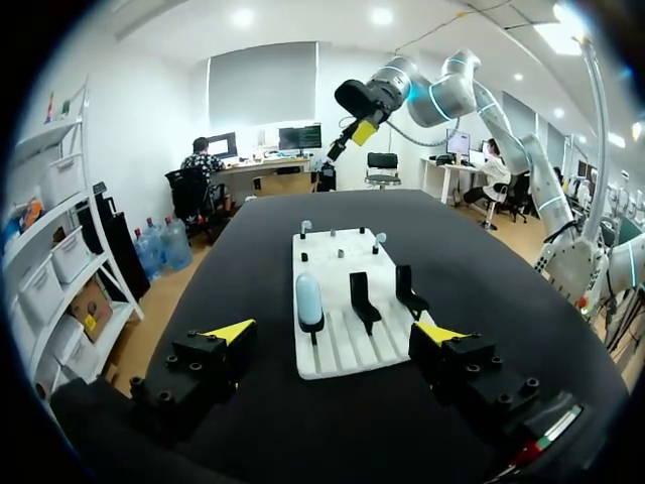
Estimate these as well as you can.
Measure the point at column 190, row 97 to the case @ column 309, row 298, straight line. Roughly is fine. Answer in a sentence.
The point at column 190, row 97 and the case @ column 309, row 298 are 3427 mm apart.
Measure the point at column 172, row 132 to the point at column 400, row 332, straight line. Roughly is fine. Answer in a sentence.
The point at column 172, row 132 and the point at column 400, row 332 are 2973 mm apart.
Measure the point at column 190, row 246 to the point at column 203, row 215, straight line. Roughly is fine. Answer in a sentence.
The point at column 190, row 246 and the point at column 203, row 215 are 426 mm apart.
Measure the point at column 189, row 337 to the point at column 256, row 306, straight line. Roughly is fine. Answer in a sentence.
The point at column 189, row 337 and the point at column 256, row 306 are 204 mm apart.
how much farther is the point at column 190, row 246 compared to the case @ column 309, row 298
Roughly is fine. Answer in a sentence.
Along the depth axis, the point at column 190, row 246 lies beyond the case @ column 309, row 298 by 1762 mm.
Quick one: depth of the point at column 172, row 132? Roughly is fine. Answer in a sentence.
The distance from the camera to the point at column 172, row 132 comes out to 1776 mm.
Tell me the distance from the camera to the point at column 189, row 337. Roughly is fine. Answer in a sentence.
The image puts the point at column 189, row 337 at a depth of 68 mm.
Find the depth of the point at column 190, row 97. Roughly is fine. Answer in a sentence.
The distance from the camera to the point at column 190, row 97 is 1947 mm.
